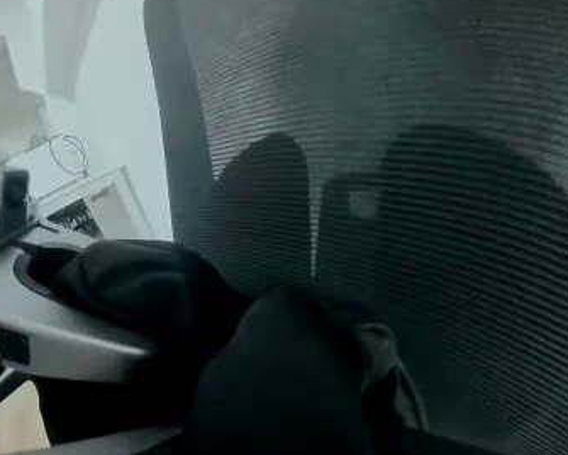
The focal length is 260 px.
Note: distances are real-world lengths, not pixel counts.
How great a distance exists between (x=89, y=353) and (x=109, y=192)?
1.20 meters

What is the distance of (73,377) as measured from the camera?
0.07m

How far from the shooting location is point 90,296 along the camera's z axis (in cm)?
9.8

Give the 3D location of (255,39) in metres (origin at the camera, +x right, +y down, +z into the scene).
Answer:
(-0.023, -0.155, 0.194)

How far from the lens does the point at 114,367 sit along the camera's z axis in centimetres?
8.4

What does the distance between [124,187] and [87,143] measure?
1.501 feet

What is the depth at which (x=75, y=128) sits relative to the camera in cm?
135.2

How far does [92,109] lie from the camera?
101.2cm

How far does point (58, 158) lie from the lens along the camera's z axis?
3.452 feet

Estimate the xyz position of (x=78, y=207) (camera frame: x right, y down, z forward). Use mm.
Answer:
(-853, -113, 917)

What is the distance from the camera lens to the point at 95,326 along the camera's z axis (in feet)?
0.28

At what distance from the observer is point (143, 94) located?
64.7 cm

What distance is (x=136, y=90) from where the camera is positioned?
665 millimetres

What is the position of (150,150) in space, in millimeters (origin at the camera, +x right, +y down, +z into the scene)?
(-432, -263, 787)
